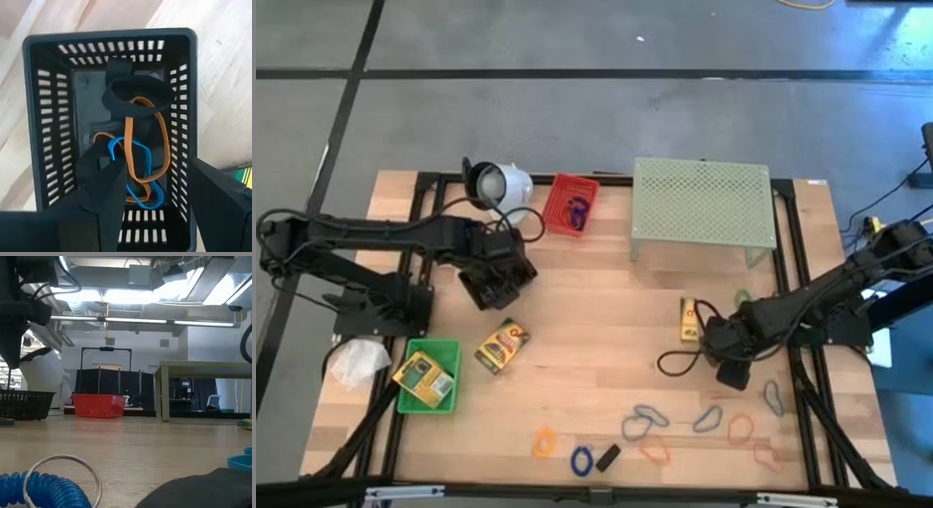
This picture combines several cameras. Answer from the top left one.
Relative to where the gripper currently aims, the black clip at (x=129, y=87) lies 1.4 cm left and 2.5 cm up.
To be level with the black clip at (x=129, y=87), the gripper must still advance 8.2 cm.
